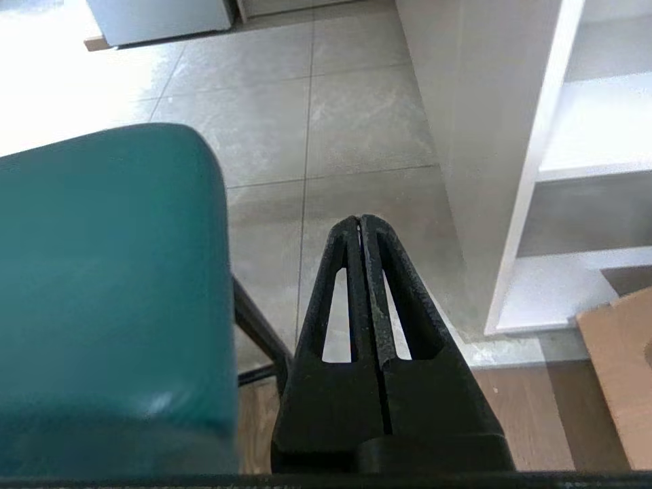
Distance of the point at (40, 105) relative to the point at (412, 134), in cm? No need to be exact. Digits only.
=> 153
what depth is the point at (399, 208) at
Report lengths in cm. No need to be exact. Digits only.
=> 109
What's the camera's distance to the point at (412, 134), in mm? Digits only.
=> 1288
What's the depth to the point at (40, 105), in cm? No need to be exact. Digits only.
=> 177
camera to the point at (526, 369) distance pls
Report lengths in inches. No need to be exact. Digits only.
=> 31
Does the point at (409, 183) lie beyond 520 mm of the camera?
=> yep
